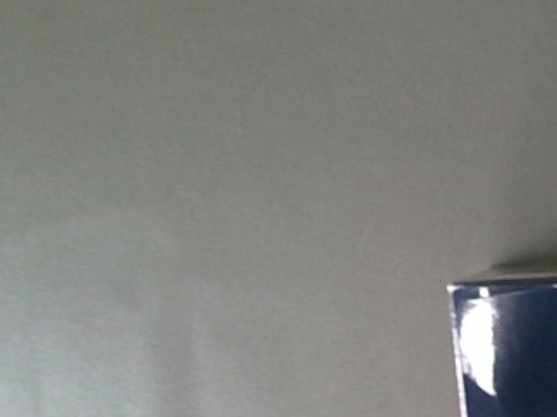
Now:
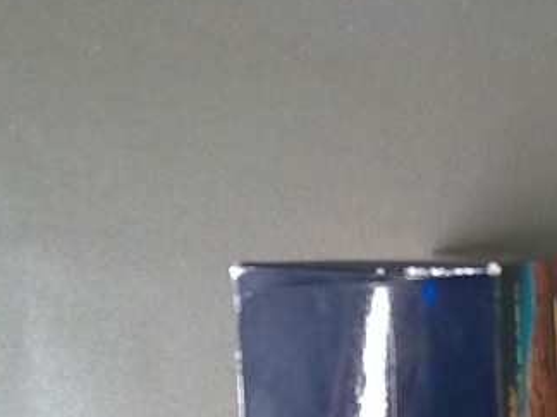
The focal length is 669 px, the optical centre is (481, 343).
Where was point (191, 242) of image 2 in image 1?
[313, 268]
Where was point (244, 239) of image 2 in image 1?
[352, 264]
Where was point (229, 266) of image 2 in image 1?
[341, 284]
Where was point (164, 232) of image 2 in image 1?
[293, 262]
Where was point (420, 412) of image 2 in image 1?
[521, 365]
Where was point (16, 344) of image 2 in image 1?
[186, 349]
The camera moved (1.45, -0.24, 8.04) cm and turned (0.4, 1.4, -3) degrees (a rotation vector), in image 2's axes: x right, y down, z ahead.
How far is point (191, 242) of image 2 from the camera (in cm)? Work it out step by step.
Match in image 1: (313, 268)
Lens distortion: small
With the camera's turn undone = (313, 268) rotated by (-0.4, -1.4, 3) degrees = (300, 263)
Parallax in x = 300 − 191 = 109 px
Pixels from centre = 300 − 481 = -181 px
Depth = (focal length × move right − pixels from centre × move ahead) / parallax = (669 × 1.45 − (-181) × 8.04) / 109 = (970.05 − (-1455.24)) / 109 = 2425.29 / 109 = 22.3 cm
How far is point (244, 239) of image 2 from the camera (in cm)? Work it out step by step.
Match in image 1: (352, 264)
Lens distortion: small
With the camera's turn undone = (352, 264) rotated by (-0.4, -1.4, 3) degrees = (339, 261)
Parallax in x = 339 − 244 = 95 px
Pixels from centre = 339 − 481 = -142 px
Depth = (focal length × move right − pixels from centre × move ahead) / parallax = (669 × 1.45 − (-142) × 8.04) / 95 = (970.05 − (-1141.68)) / 95 = 2111.73 / 95 = 22.2 cm
